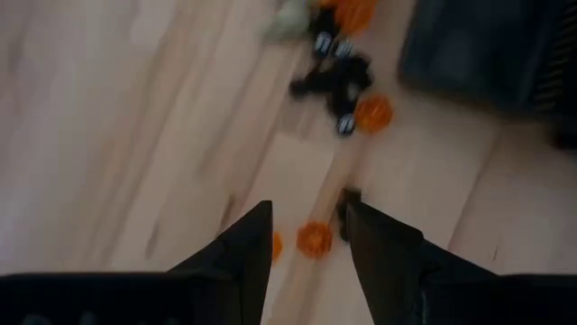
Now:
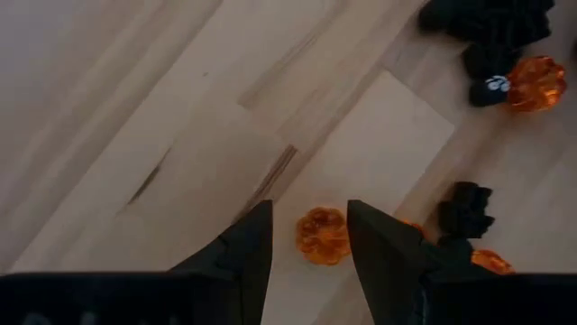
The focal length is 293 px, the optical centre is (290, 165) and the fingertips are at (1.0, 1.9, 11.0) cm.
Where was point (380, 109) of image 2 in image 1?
[282, 155]
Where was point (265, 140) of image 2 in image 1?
[215, 195]
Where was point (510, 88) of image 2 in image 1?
[356, 121]
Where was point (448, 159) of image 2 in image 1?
[336, 173]
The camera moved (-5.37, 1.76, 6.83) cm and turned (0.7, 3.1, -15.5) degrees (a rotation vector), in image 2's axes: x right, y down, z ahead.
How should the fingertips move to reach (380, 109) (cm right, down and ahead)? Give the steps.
Match in image 1: (282, 155)
Lens distortion: small
Without the rotation = (282, 155) rotated by (-0.7, -3.1, 15.5) degrees = (269, 155)
Shift in x = 269 − 380 = -111 px
Pixels from centre = 269 − 290 = -21 px
Depth = (focal length × move right − pixels from centre × move ahead) ÷ shift = (293 × (-5.37) − (-21) × 6.83) ÷ (-111) = (-1573.41 − (-143.43)) ÷ (-111) = -1429.98 ÷ (-111) = 12.9 cm
Right of the camera = (x − centre x) × depth ÷ focal length = (380 − 290) × 12.9 ÷ 293 = 4.0 cm
Down from the camera = (y − centre y) × depth ÷ focal length = (109 − 165) × 12.9 ÷ 293 = -2.5 cm
Offset = (right, down, depth) − fingertips = (4.0, -2.5, 12.9) − (1.0, 1.9, 11.0) = (3.0, -4.4, 1.9) cm
Would closing now pinch that exact spot? no
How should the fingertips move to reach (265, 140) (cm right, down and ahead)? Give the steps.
Match in image 1: (215, 195)
Lens distortion: small
Without the rotation = (215, 195) rotated by (-0.7, -3.1, 15.5) degrees = (192, 175)
Shift in x = 192 − 265 = -73 px
Pixels from centre = 192 − 290 = -98 px
Depth = (focal length × move right − pixels from centre × move ahead) ÷ shift = (293 × (-5.37) − (-98) × 6.83) ÷ (-73) = (-1573.41 − (-669.34)) ÷ (-73) = -904.07 ÷ (-73) = 12.4 cm
Right of the camera = (x − centre x) × depth ÷ focal length = (265 − 290) × 12.4 ÷ 293 = -1.1 cm
Down from the camera = (y − centre y) × depth ÷ focal length = (140 − 165) × 12.4 ÷ 293 = -1.1 cm
Offset = (right, down, depth) − fingertips = (-1.1, -1.1, 12.4) − (1.0, 1.9, 11.0) = (-2.1, -3.0, 1.4) cm
Would closing now pinch that exact spot? no
